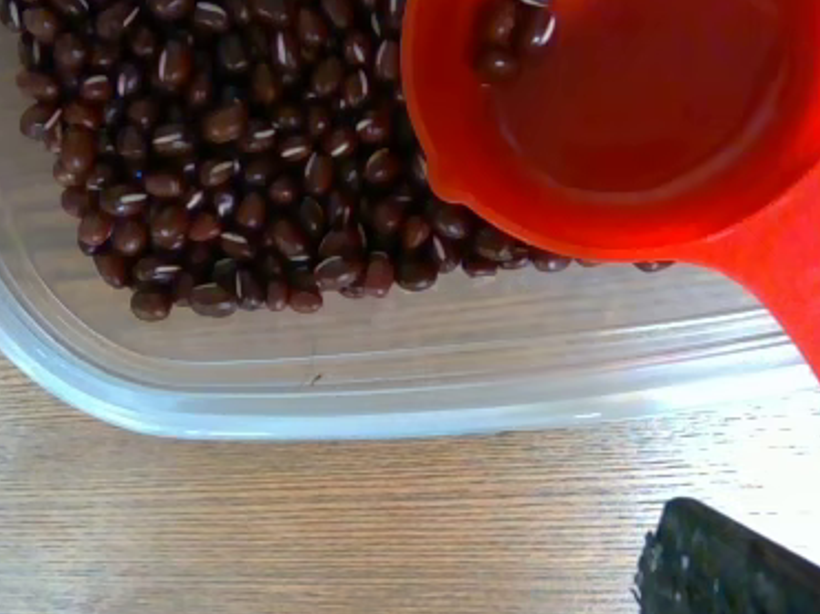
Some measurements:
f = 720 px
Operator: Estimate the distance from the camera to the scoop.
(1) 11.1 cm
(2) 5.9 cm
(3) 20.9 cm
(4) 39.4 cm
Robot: (1)
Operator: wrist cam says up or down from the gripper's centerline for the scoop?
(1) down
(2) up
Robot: (2)
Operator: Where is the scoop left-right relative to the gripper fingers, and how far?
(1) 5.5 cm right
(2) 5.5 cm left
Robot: (1)
